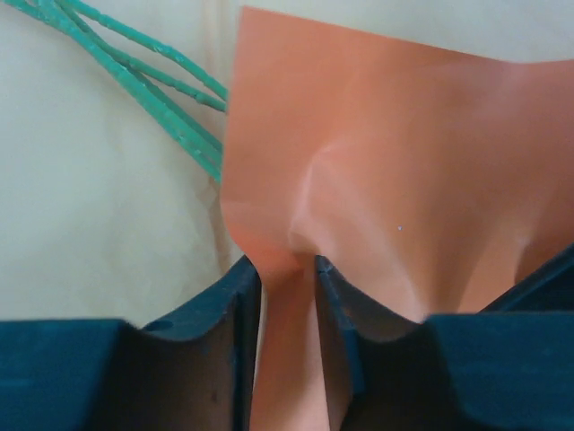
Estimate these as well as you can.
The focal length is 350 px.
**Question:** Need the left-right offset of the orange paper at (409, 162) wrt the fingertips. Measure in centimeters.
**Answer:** 6.0 cm to the right or so.

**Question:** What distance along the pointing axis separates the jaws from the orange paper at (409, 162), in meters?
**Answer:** Approx. 0.050 m.

